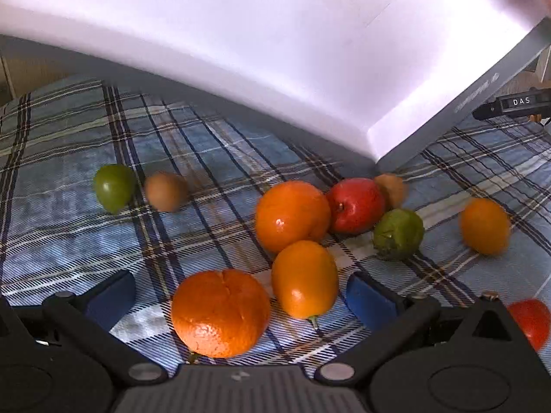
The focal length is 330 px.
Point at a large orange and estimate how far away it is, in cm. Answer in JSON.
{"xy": [221, 311], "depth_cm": 11.3}
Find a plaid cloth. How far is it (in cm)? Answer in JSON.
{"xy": [24, 232], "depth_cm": 17.5}
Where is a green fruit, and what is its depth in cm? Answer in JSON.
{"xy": [114, 186], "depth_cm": 18.2}
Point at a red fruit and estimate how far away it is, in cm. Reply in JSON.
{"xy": [355, 206], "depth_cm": 16.1}
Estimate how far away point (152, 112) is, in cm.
29.8
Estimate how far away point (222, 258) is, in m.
0.166
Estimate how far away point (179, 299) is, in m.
0.120
